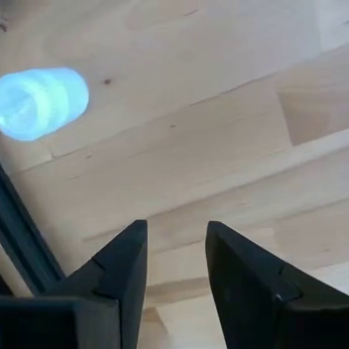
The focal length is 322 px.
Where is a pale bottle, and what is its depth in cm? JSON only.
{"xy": [38, 102], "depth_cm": 15.4}
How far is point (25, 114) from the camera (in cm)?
15.5
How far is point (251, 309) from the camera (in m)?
0.070
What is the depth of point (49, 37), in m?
0.196
